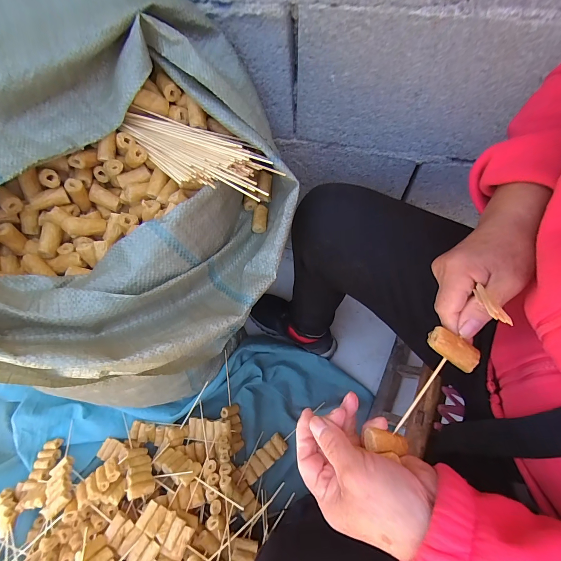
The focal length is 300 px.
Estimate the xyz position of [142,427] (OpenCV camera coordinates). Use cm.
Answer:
(-30.2, 32.1, 65.6)

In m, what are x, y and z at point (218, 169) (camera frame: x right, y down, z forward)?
(-0.070, -0.126, 0.340)

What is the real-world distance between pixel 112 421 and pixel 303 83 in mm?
781

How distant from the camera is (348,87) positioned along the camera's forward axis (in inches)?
17.87

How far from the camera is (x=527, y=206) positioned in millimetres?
265

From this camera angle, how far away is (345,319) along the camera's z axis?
0.789m

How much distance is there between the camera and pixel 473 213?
629 mm

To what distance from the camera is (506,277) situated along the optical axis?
0.248 meters

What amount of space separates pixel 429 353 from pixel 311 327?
0.265m

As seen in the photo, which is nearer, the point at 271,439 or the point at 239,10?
the point at 239,10

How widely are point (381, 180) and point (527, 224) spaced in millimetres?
367

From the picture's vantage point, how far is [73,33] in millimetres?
312

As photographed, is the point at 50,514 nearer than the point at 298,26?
No

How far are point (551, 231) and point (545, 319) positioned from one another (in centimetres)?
6.6

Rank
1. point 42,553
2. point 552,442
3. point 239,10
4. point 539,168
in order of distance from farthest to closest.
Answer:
1. point 42,553
2. point 239,10
3. point 539,168
4. point 552,442

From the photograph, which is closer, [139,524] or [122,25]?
[122,25]

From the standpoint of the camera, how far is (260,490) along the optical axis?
60.4cm

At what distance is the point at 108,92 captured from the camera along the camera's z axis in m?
0.371

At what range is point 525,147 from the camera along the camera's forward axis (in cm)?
28.4

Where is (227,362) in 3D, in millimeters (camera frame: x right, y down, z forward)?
(-120, 187, 680)

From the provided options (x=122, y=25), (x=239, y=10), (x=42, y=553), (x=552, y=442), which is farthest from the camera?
(x=42, y=553)

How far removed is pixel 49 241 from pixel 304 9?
0.429 m

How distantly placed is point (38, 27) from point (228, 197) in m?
0.256
